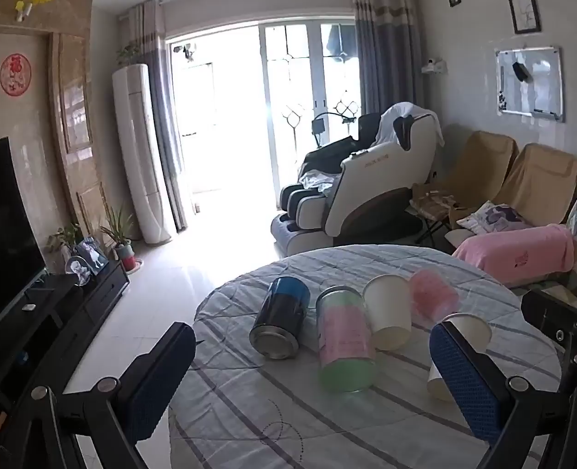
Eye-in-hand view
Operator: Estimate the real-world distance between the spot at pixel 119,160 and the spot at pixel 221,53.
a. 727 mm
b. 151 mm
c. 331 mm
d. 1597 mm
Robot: d
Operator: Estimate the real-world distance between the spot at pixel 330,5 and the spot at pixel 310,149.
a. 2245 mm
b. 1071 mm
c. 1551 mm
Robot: c
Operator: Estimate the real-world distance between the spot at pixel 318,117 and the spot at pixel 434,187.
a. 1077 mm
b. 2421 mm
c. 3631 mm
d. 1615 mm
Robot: a
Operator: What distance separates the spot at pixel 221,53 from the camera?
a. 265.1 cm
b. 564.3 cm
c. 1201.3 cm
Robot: a
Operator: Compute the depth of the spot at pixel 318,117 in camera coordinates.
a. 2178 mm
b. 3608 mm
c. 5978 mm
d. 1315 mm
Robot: a
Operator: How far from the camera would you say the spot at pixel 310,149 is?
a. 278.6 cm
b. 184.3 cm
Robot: a
